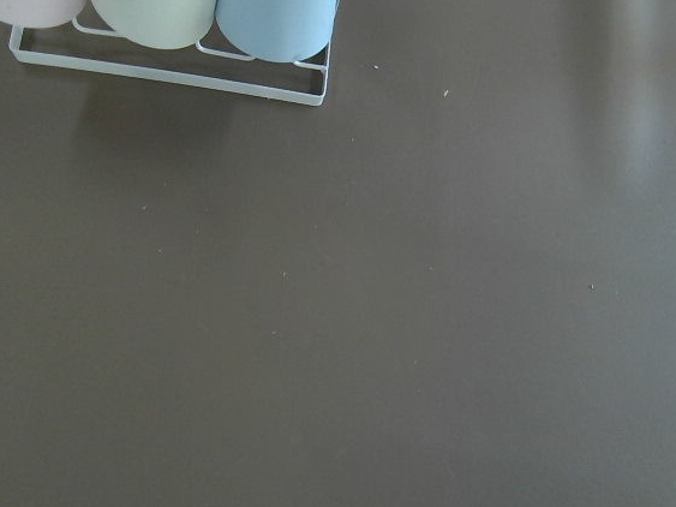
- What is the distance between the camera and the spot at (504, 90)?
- roughly 0.480 metres
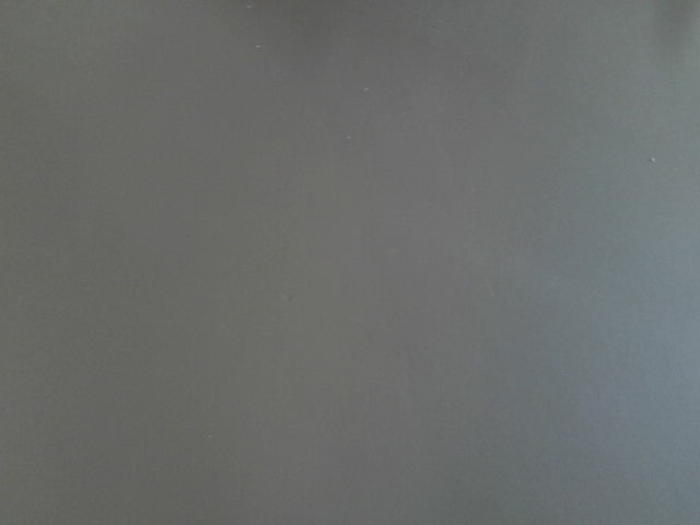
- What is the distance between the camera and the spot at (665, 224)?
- roughly 0.425 metres
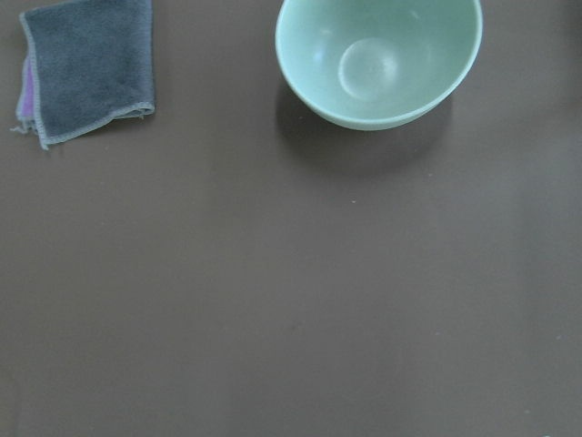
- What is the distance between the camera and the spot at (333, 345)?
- roughly 0.301 metres
